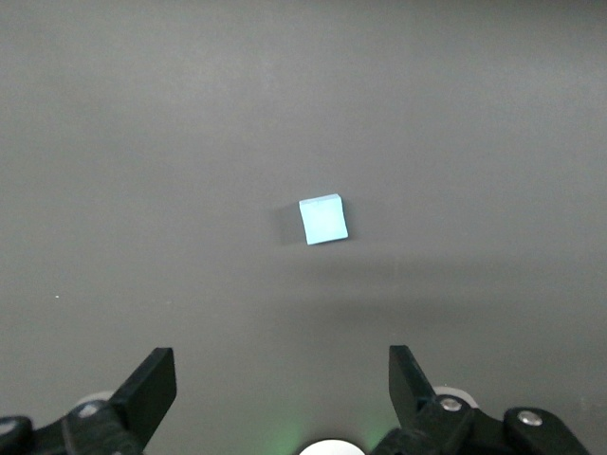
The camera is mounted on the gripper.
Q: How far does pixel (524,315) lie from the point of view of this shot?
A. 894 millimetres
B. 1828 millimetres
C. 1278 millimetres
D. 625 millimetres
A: D
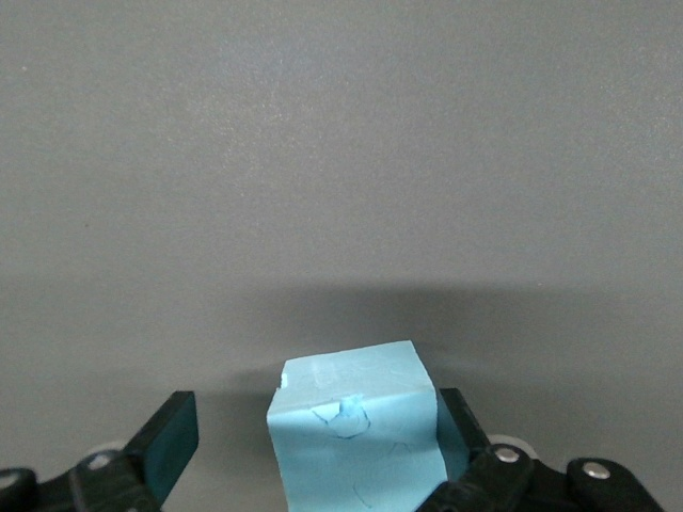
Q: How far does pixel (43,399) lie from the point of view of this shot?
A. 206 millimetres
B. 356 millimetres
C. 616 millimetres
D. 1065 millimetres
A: A
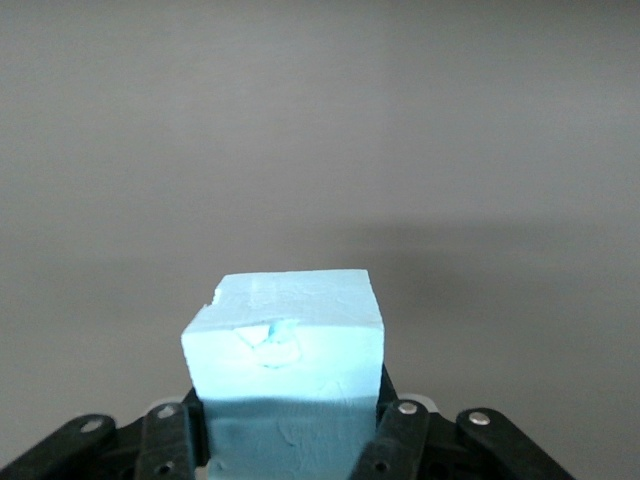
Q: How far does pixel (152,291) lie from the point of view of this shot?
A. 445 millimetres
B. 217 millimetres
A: A
